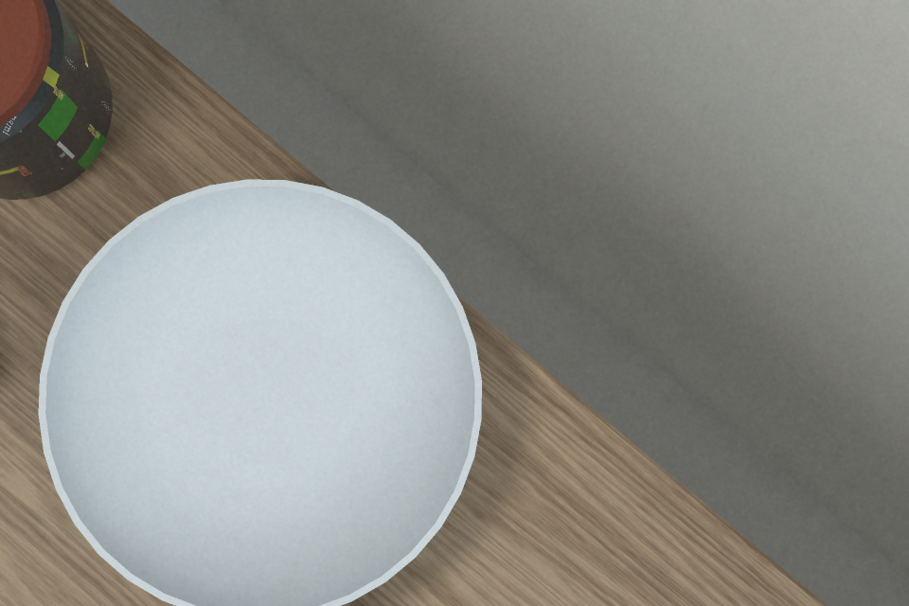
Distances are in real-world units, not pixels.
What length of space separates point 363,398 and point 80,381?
0.124 m

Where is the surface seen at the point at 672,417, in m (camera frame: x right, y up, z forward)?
(0.211, -0.111, 1.566)

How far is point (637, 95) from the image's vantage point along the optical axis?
2.869ft

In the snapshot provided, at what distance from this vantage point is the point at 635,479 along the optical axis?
28.76 inches

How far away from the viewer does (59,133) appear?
66.8 cm

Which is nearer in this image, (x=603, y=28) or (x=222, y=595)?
(x=222, y=595)

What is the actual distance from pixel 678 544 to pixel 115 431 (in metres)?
0.256

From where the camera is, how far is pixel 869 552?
1.557 m

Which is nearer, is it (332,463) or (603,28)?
(332,463)

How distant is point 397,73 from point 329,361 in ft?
1.939

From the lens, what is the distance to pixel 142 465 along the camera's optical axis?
71.5 cm

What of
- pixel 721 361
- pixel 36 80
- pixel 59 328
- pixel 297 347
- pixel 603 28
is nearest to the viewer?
pixel 36 80

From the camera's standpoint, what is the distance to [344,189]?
1.581 metres

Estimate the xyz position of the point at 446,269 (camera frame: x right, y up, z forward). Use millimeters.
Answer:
(-8, 33, 1576)

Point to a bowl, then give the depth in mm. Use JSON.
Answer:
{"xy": [259, 398], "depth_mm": 726}

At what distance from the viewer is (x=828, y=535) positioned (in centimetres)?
155.8

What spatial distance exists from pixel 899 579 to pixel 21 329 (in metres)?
1.064

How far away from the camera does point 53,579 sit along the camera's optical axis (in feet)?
2.359
